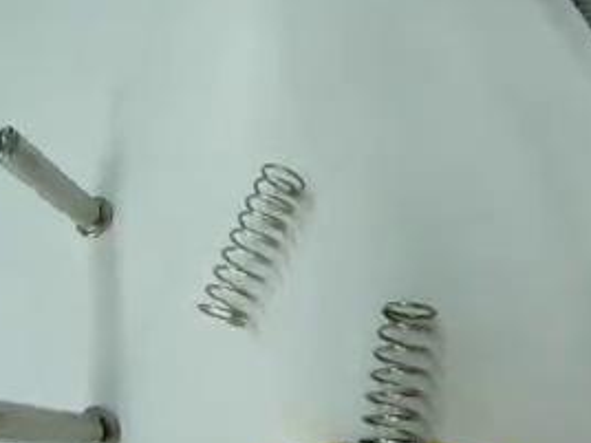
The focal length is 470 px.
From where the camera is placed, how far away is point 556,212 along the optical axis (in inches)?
5.33

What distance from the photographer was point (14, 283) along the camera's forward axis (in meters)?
0.17

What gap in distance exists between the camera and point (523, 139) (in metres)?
0.15

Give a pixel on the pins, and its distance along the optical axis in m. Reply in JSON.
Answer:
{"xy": [40, 424], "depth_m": 0.108}

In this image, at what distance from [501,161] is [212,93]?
117mm

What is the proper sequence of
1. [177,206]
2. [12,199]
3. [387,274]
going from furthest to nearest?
[12,199]
[177,206]
[387,274]

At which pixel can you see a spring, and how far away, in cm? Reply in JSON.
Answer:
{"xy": [400, 371], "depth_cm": 12.6}

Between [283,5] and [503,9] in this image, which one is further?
[283,5]

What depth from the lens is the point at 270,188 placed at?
0.533ft

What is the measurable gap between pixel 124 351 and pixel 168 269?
0.03m

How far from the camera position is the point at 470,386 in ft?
0.40

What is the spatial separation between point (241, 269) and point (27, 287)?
10.0cm

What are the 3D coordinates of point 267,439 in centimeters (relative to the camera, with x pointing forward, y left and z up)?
(12.7, 1.0, -6.4)

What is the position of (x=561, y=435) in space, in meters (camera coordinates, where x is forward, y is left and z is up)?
(0.107, -0.074, -0.061)

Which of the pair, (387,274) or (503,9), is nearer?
(387,274)

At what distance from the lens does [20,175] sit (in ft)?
0.43

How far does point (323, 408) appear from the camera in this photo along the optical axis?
0.13 m

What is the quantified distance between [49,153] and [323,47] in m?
0.14

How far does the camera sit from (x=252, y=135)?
0.572 ft
